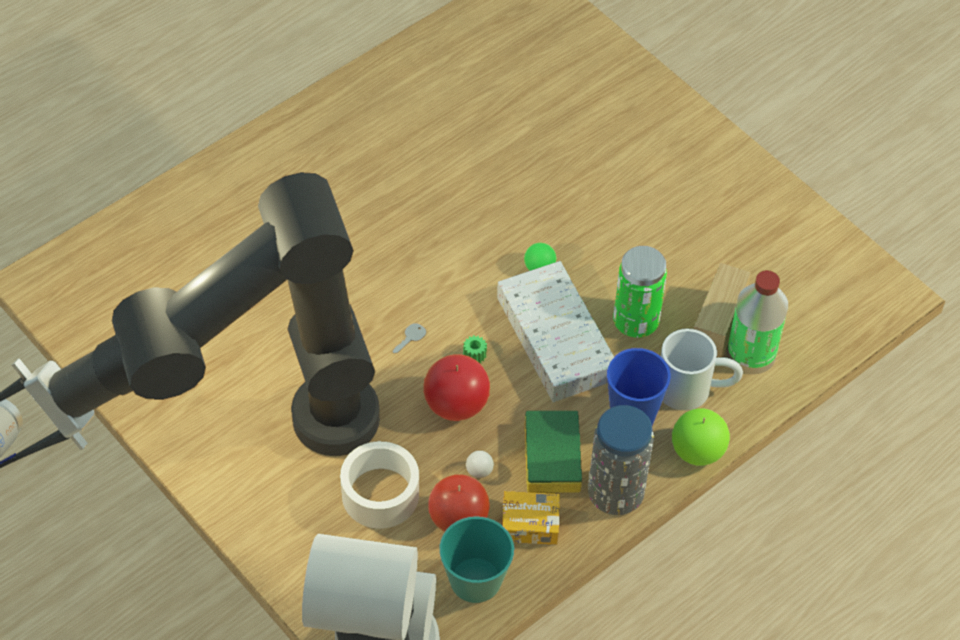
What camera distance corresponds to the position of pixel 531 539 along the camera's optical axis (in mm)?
2498

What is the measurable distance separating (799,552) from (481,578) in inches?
43.56

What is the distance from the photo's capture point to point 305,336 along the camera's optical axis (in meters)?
2.409

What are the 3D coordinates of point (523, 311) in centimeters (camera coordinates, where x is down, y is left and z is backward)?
(-1.1, -5.6, -266.3)

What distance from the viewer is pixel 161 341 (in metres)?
2.206

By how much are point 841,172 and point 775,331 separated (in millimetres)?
1401

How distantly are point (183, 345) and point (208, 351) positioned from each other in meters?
0.452

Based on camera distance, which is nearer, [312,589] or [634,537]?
[312,589]

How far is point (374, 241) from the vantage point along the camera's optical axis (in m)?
2.771

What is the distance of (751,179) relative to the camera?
112.01 inches

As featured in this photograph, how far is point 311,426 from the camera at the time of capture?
8.391ft

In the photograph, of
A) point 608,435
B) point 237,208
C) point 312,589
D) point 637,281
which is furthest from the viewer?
point 237,208

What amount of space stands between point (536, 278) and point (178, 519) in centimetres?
103.3

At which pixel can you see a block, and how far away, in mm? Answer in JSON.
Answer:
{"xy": [721, 305], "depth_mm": 2640}

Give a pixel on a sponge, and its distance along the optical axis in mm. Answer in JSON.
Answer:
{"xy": [553, 451], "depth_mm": 2548}

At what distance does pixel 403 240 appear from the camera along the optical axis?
2773 mm

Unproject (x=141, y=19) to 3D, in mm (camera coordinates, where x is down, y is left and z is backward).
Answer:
(-600, 676, -4115)

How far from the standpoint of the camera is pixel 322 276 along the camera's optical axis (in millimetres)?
2276
